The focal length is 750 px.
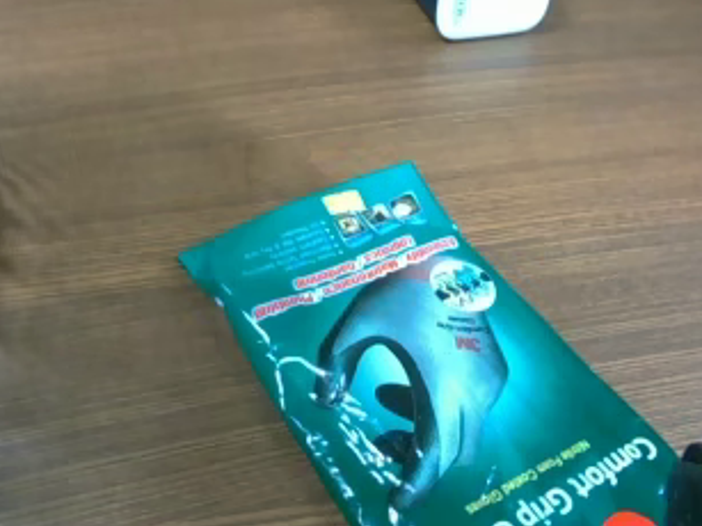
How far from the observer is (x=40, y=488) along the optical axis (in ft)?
0.939

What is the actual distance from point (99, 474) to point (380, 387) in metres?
0.118

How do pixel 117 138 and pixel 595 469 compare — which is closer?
pixel 595 469

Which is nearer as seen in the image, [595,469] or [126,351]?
[595,469]

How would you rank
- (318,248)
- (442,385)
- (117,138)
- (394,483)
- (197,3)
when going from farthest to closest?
(197,3), (117,138), (318,248), (442,385), (394,483)

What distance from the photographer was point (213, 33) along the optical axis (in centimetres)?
50.7

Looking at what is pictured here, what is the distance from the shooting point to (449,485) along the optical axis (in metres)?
0.288

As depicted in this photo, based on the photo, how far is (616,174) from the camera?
0.450 m

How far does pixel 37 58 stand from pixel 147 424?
28.6cm

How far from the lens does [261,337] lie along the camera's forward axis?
1.063 feet

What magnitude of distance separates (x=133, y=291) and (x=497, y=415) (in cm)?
17.7

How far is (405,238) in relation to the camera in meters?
0.376

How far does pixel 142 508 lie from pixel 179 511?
0.014 metres

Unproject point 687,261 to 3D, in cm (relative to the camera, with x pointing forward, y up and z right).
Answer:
(40.8, 0.1, 17.7)

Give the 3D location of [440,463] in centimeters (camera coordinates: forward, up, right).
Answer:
(29.4, -7.7, 3.4)

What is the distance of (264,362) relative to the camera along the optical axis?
1.040 feet

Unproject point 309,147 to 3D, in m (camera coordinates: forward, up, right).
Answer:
(0.438, 0.069, -0.025)

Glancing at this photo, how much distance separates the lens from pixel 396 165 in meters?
0.407

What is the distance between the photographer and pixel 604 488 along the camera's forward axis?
29.7 centimetres

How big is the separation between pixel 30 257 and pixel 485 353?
22.5 cm

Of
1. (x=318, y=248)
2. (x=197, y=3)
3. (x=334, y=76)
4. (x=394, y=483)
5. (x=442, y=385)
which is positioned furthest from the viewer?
(x=197, y=3)

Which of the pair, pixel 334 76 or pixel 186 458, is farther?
pixel 334 76
